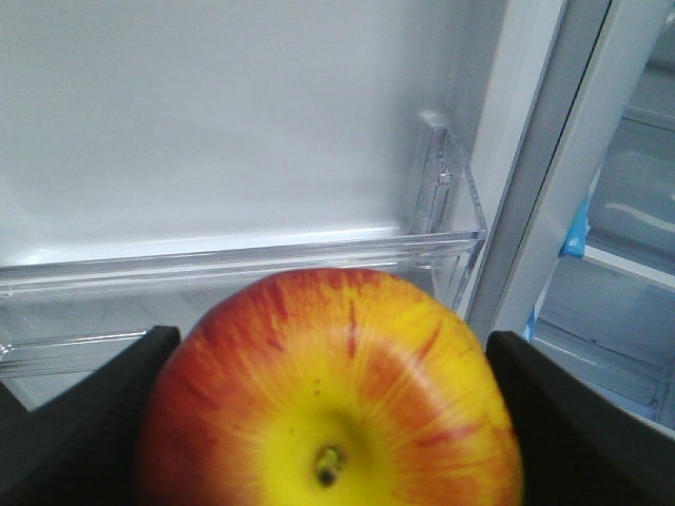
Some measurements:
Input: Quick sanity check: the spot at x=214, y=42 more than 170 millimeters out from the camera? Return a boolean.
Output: true
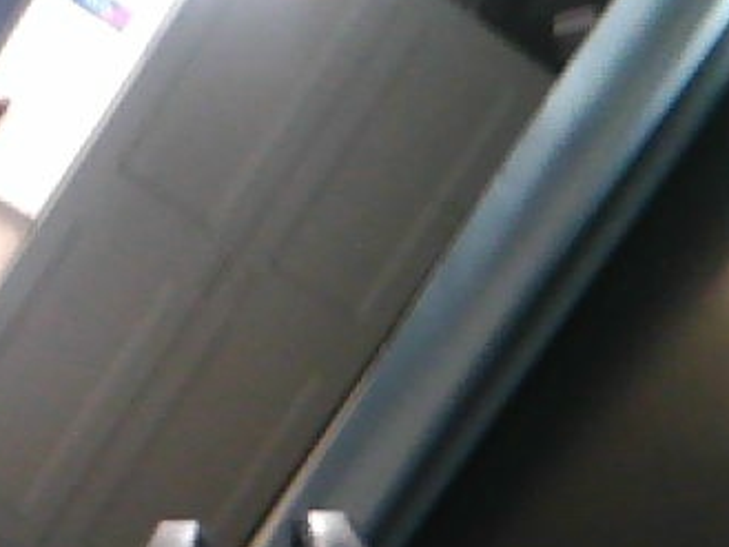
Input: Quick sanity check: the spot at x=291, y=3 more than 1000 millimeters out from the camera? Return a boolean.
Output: true
